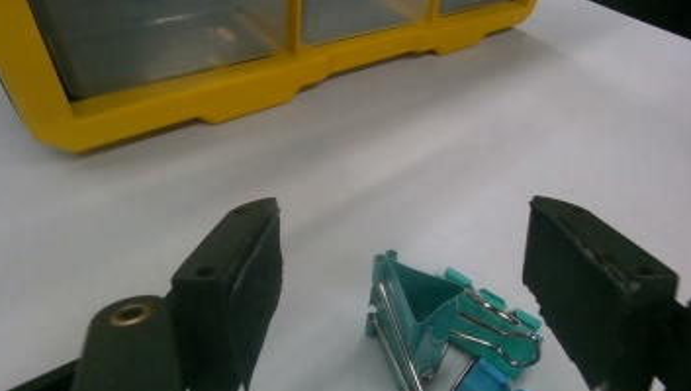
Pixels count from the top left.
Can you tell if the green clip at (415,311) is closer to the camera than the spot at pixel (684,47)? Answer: yes
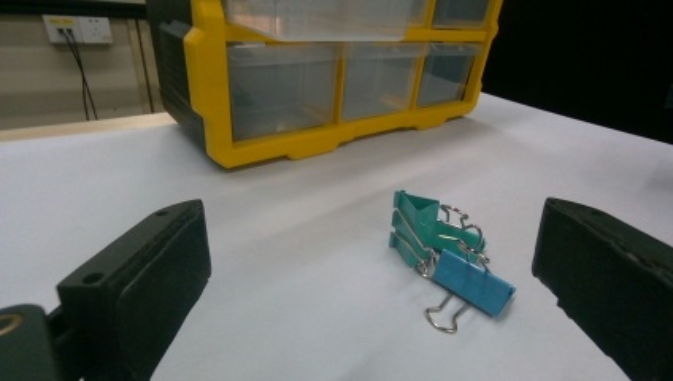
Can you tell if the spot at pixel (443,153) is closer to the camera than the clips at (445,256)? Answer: no
